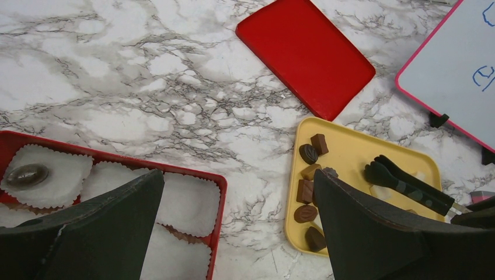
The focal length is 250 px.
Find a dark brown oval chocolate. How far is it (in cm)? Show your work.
Location: (315, 238)
Edge pixels: (310, 227), (319, 250)
Size in pixels = sqrt((319 - 310)^2 + (250 - 227)^2) = 25 px
Real size: about 3.3 cm
Distance from the camera = focal length * real size / size in pixels = 250 * 3.3 / 25 = 33.0 cm
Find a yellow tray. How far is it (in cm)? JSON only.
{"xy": [355, 147], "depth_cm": 45.8}
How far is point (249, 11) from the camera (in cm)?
49.5
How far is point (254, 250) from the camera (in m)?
0.35
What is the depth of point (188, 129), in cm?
38.0
